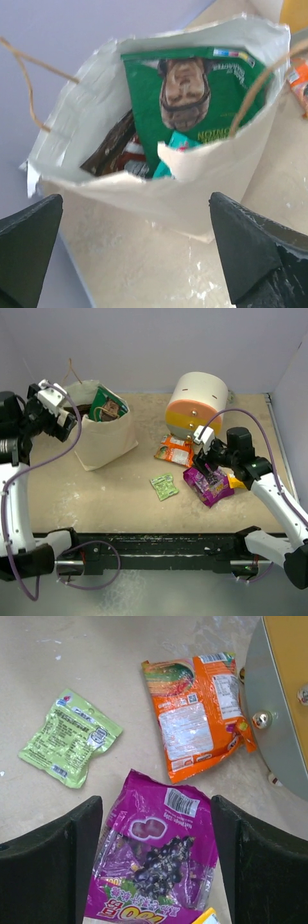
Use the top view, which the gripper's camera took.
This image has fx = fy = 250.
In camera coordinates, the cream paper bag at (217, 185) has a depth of 28.5cm.
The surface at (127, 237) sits 51.7cm from the camera.
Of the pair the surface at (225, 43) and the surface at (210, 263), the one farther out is the surface at (210, 263).
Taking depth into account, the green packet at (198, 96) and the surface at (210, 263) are 29.7cm apart.
